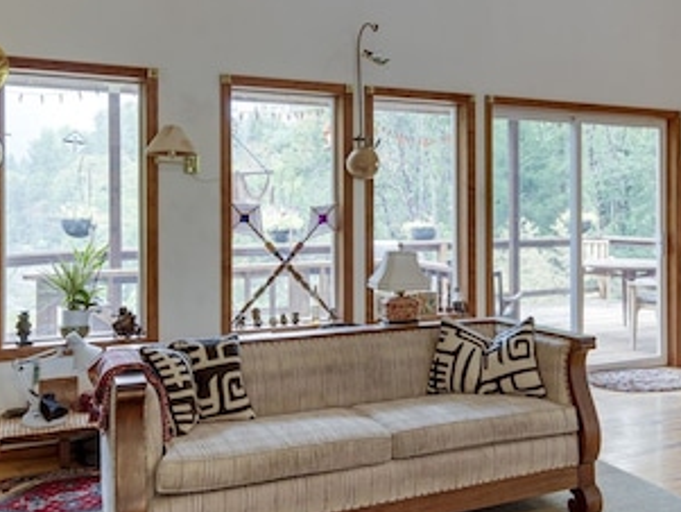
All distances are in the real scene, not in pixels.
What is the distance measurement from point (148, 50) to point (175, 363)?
235 centimetres

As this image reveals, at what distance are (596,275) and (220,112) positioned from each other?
331 cm

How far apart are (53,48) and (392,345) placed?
258 centimetres

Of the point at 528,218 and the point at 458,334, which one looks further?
the point at 528,218

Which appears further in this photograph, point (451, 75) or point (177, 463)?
point (451, 75)

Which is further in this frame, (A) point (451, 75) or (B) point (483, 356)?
(A) point (451, 75)

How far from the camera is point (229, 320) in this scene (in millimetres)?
5223

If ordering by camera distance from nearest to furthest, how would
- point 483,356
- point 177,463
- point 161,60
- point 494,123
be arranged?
1. point 177,463
2. point 483,356
3. point 161,60
4. point 494,123

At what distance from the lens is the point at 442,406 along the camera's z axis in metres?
3.45

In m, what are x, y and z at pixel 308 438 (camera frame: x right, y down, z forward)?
(-0.11, 0.68, 3.07)

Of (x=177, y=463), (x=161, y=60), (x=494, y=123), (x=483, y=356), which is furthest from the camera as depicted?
(x=494, y=123)

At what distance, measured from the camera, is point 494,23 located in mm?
5824

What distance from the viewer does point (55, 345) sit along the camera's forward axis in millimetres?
4860

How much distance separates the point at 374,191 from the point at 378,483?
2.81 meters

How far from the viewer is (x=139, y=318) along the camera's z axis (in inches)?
200

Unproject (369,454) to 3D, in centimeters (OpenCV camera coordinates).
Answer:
(12, 76, 310)

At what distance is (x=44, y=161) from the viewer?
16.2 feet

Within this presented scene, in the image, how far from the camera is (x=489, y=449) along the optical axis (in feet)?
10.8

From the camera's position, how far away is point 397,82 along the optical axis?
5550 mm

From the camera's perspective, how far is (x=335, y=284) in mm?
5542

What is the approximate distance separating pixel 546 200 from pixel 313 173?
1.95m

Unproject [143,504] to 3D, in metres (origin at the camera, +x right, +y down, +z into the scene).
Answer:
(-0.64, 0.82, 2.80)

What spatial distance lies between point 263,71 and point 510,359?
2602mm
